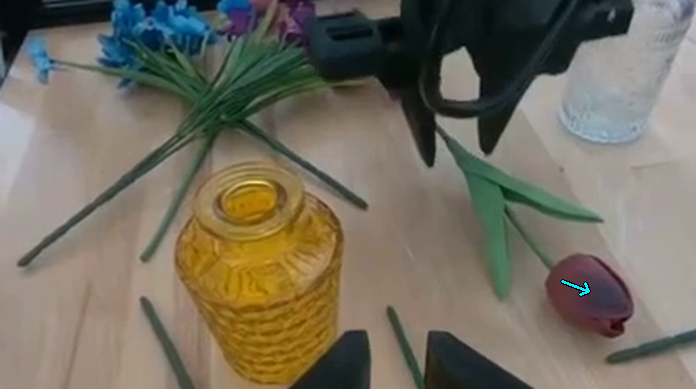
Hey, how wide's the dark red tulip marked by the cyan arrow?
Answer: 45 millimeters.
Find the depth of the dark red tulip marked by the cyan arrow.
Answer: 284 millimeters.
